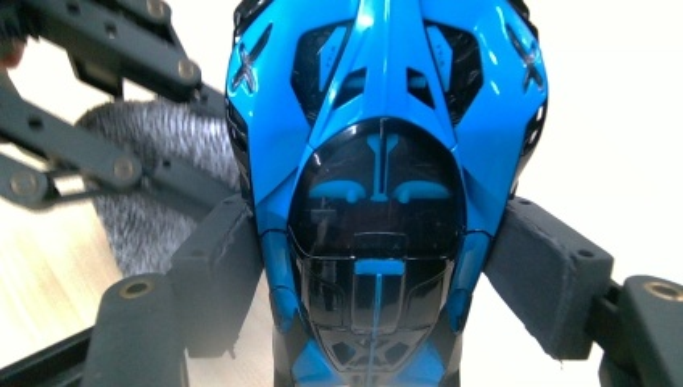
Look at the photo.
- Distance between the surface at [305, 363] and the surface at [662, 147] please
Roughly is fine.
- 22 centimeters
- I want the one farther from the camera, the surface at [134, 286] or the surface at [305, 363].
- The surface at [305, 363]
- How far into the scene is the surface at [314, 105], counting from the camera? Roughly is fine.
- 7 centimeters
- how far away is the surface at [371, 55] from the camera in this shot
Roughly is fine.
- 6 centimeters
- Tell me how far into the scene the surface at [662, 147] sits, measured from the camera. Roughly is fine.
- 19 centimeters
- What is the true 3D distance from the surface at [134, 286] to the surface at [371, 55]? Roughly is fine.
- 6 centimeters
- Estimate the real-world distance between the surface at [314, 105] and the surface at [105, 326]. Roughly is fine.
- 5 centimeters
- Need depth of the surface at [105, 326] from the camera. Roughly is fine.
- 5 centimeters
